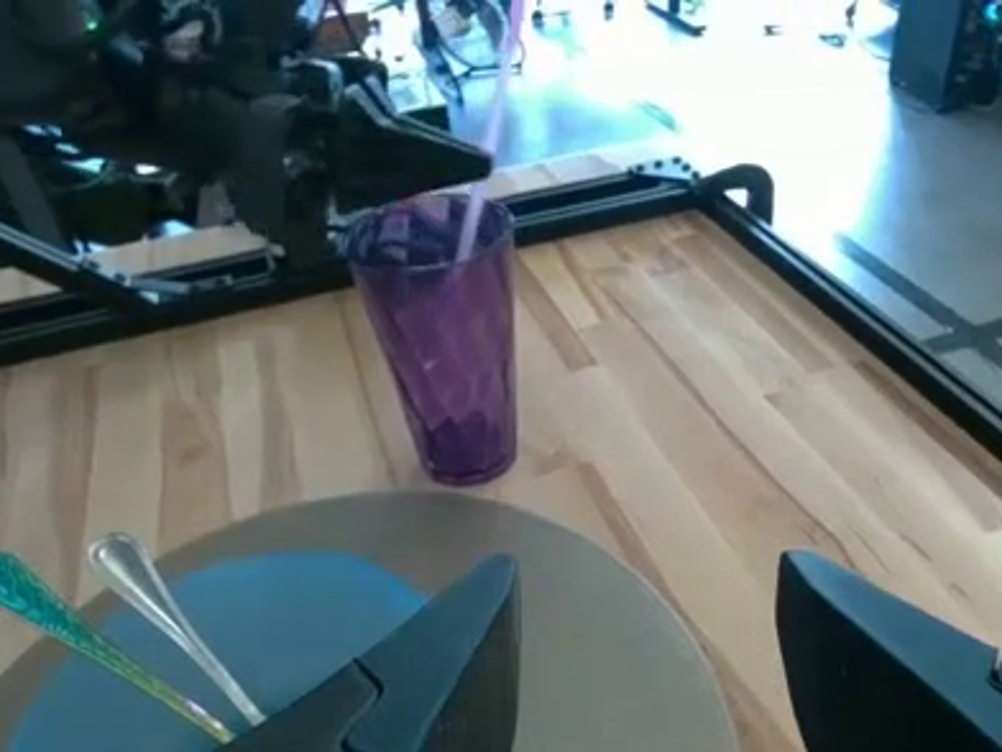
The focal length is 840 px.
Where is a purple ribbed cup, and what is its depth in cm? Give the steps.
Pixel: (435, 297)
Endpoints: (378, 341), (511, 339)
Span in the image = sqrt((511 - 378)**2 + (341 - 339)**2) = 133 px
True span ~ 7.2 cm
Depth = focal length * true span / span in the image = 840 * 7.2 / 133 = 45.5 cm
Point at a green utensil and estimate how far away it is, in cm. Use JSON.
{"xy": [6, 579], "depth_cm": 34.7}
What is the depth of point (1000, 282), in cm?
225.8
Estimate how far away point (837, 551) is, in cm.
46.2
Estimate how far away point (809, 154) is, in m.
3.005
